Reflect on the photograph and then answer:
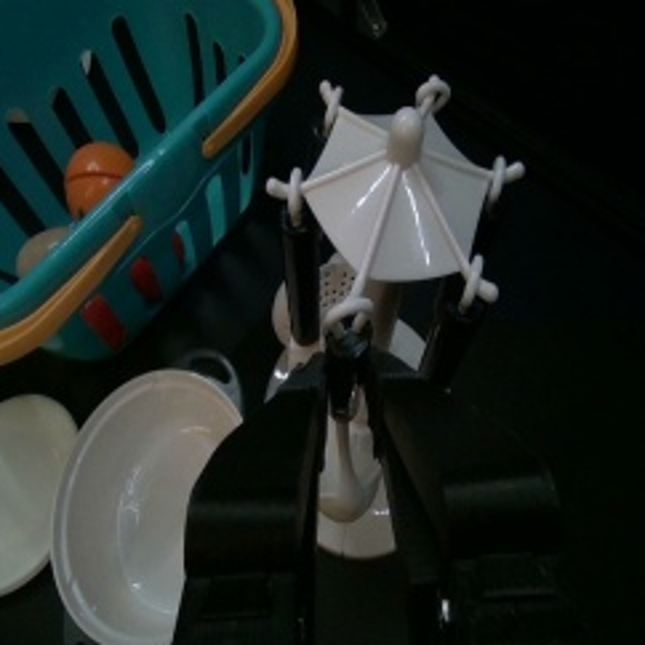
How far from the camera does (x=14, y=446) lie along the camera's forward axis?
0.298m

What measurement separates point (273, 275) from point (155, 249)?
0.348 ft

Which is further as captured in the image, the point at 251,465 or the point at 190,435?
the point at 190,435

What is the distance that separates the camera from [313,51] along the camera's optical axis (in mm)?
451

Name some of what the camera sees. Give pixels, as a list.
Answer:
- white utensil stand [393, 198]

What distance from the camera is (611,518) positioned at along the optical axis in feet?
0.915

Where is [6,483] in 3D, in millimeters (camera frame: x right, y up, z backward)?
(-220, -84, -291)

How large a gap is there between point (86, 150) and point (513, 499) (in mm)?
357

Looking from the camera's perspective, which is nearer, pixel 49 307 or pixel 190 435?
pixel 49 307

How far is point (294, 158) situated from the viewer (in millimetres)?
399

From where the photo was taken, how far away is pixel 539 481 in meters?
0.074

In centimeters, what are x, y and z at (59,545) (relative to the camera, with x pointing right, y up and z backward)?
(-14.8, -9.4, -23.5)

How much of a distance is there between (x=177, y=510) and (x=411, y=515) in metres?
0.218

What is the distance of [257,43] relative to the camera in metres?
0.294

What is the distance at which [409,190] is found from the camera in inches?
4.73

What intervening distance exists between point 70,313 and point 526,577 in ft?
0.722

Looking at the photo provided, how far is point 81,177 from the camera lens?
320mm

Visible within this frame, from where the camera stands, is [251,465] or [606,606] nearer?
[251,465]
